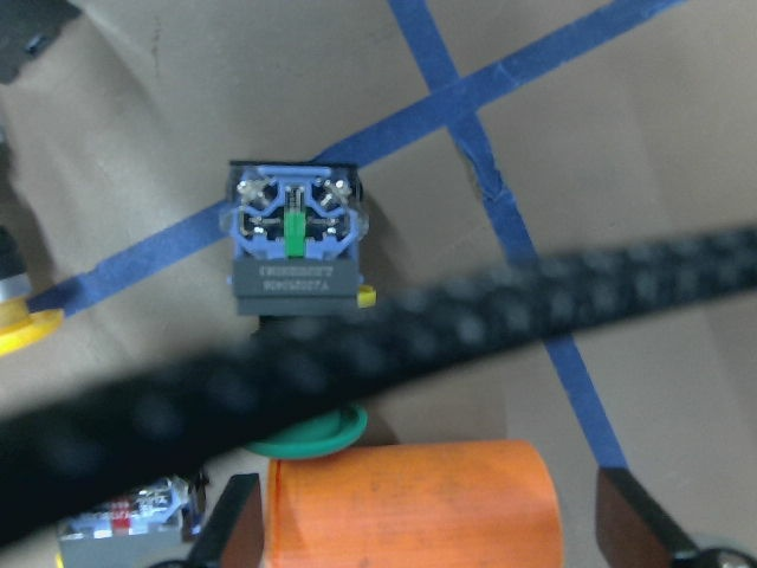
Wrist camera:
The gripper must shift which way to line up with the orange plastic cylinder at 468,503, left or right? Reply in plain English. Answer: Relative to the end effector, the orange plastic cylinder at 468,503 falls on the right.
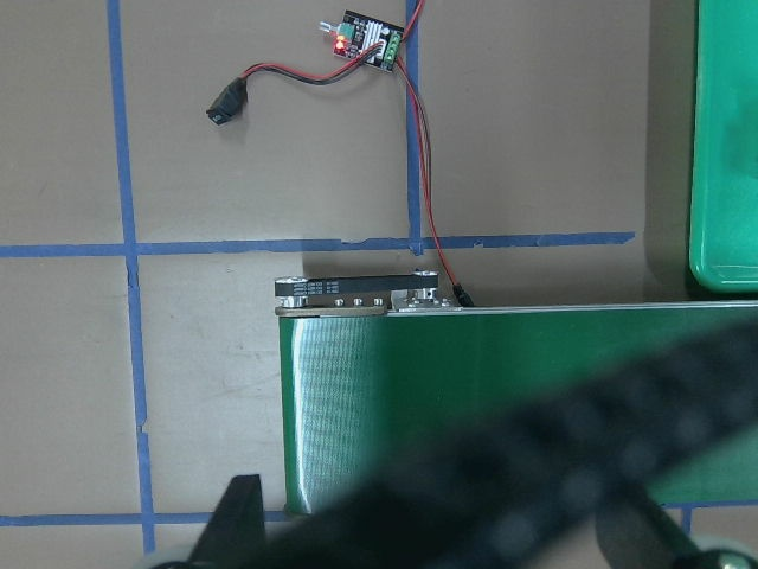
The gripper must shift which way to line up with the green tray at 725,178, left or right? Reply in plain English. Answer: Relative to the end effector, the green tray at 725,178 falls on the right.
